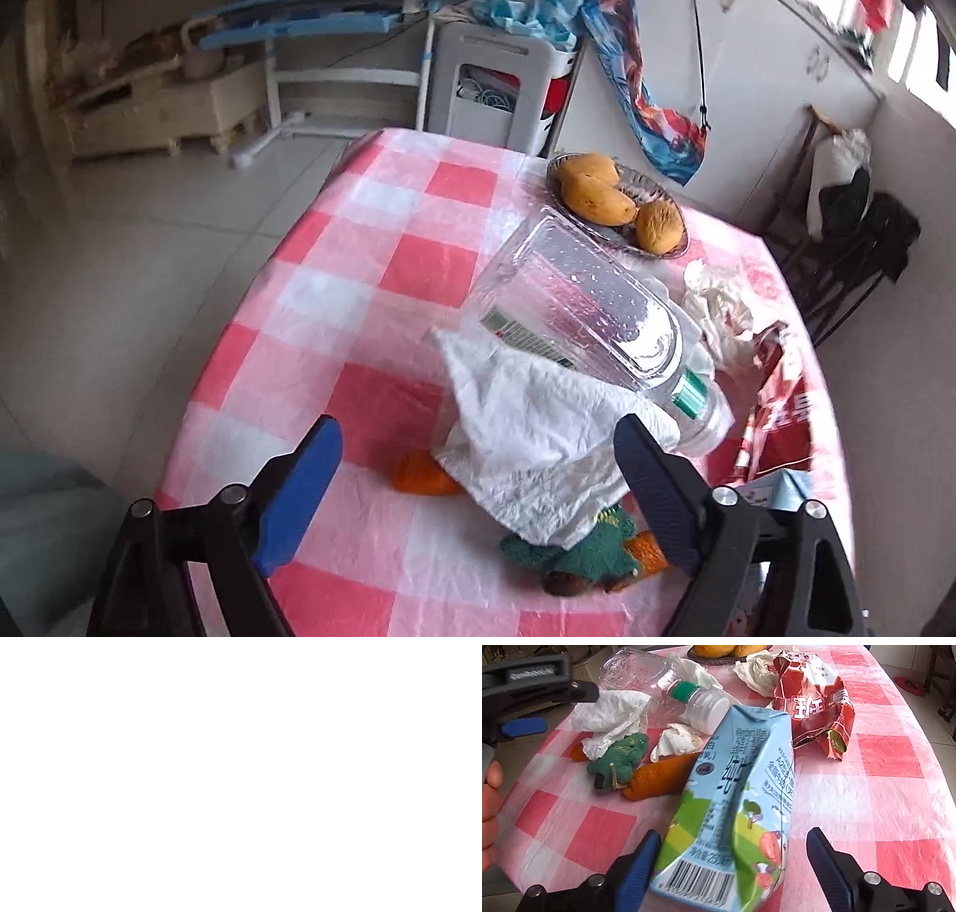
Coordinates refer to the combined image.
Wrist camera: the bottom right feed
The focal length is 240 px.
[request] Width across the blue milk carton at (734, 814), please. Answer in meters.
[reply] 0.055
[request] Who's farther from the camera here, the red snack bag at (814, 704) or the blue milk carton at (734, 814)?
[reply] red snack bag
